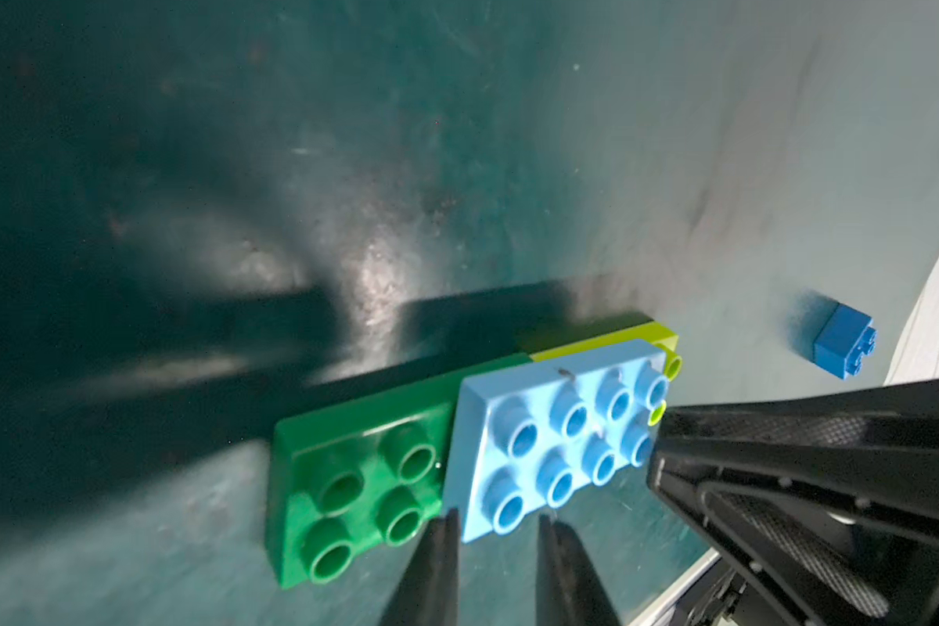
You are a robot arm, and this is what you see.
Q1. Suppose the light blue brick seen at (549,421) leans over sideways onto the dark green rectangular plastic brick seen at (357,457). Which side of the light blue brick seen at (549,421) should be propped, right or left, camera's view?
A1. left

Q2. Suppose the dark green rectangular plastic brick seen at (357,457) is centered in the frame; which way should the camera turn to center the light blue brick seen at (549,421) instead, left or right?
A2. right

